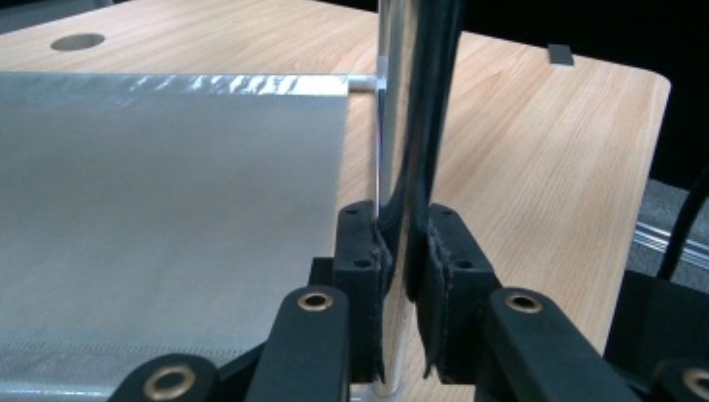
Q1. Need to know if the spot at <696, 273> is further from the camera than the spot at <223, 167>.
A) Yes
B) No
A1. A

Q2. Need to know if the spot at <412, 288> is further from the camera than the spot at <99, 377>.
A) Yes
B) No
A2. B

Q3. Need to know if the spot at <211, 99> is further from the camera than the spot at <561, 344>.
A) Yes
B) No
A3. A

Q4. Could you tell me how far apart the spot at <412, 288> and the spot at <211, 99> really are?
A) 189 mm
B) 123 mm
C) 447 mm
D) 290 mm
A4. D

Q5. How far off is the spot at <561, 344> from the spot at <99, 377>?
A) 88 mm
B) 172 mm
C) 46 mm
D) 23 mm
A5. B

